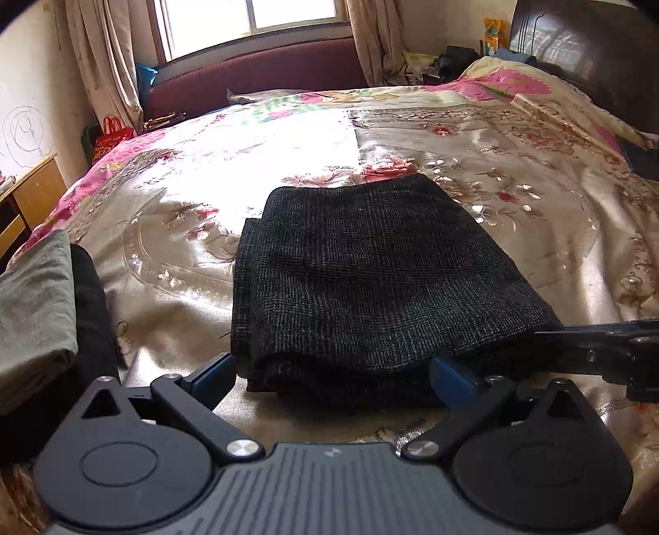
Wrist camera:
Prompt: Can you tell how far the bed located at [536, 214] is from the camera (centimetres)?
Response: 33

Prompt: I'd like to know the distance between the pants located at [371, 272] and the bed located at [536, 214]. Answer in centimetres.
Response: 27

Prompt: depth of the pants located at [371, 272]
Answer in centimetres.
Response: 23

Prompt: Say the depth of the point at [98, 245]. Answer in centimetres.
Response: 39

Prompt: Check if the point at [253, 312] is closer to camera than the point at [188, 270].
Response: yep

